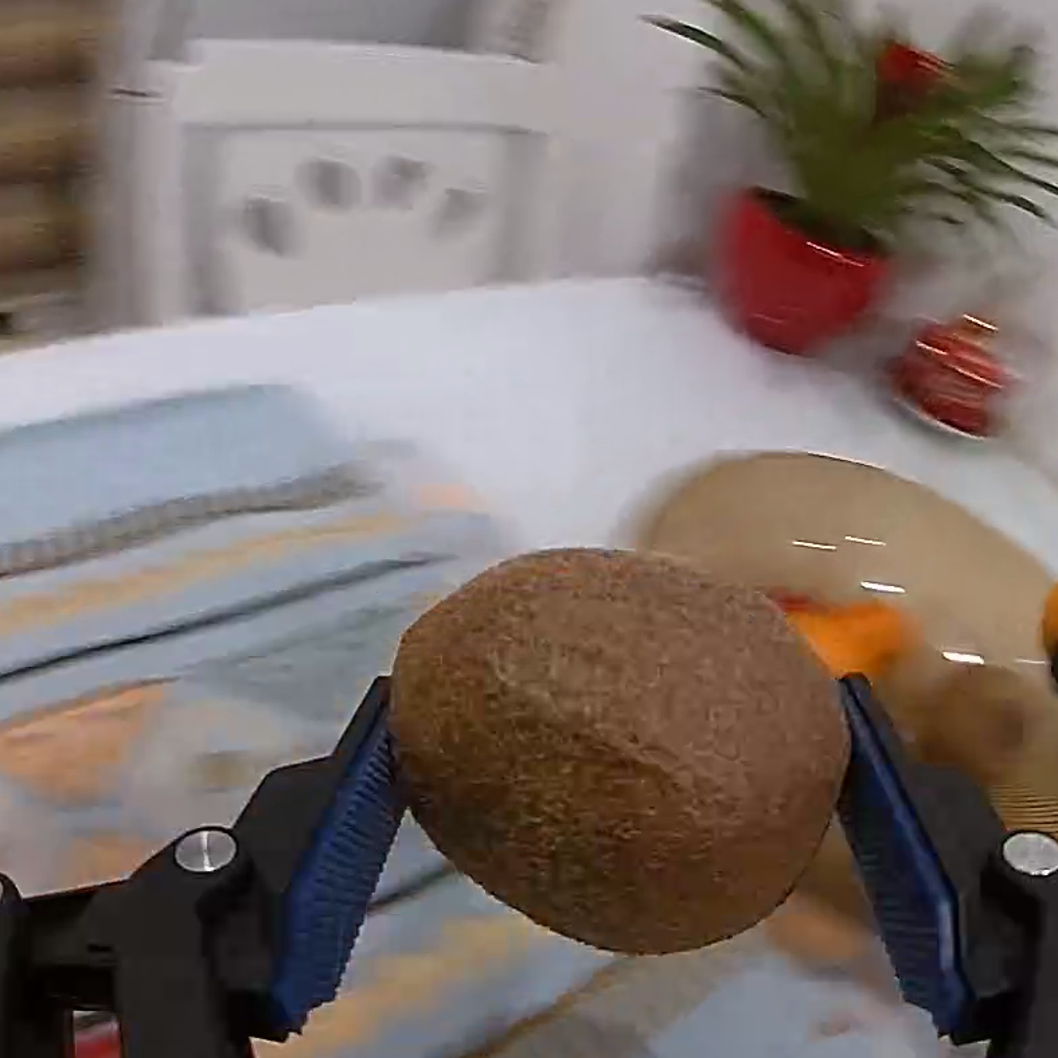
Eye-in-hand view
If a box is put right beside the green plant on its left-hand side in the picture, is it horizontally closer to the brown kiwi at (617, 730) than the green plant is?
yes

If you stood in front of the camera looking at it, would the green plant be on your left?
yes

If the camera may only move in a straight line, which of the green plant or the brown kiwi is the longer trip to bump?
the green plant

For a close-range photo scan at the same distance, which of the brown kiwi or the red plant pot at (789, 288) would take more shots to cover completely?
the red plant pot

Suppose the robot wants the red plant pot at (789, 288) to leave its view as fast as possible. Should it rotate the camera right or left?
left

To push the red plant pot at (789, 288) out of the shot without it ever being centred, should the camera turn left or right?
left

